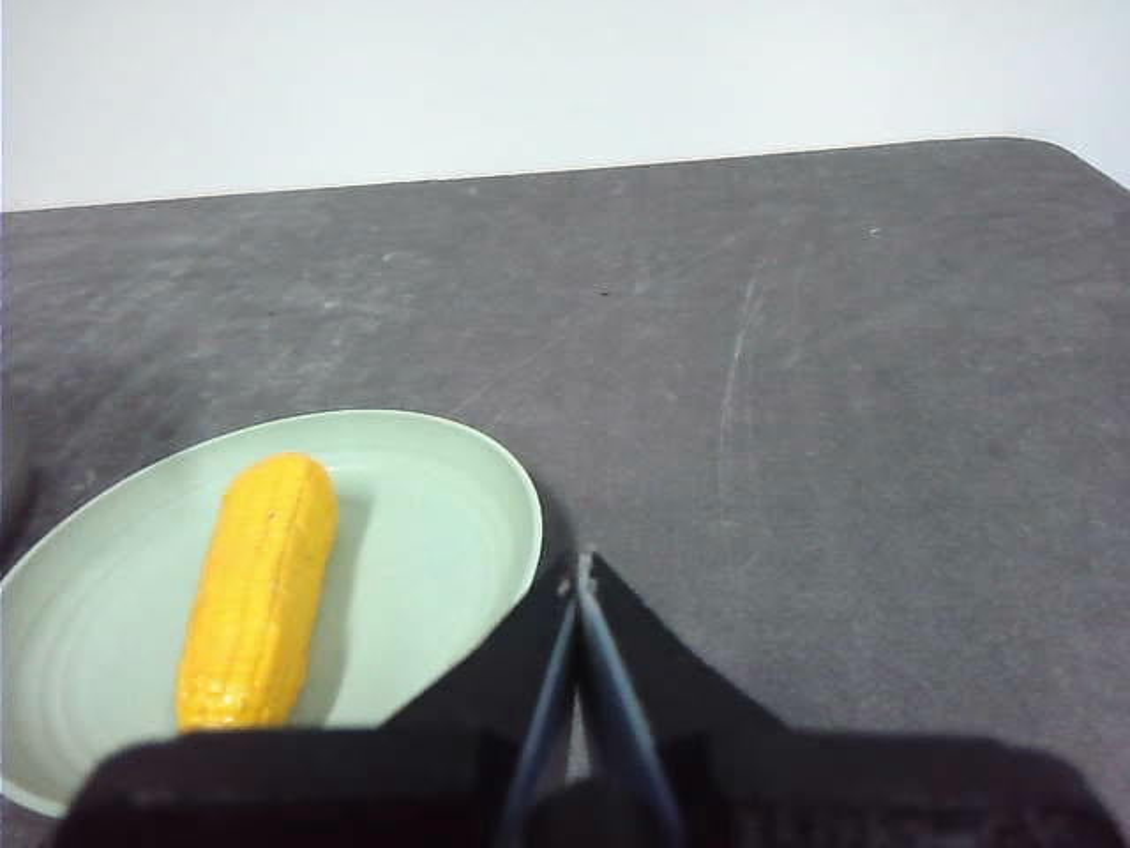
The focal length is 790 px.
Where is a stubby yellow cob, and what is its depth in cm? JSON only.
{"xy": [258, 589], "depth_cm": 26.0}
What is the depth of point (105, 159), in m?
0.781
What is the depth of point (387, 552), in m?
0.320
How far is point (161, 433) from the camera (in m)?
0.424
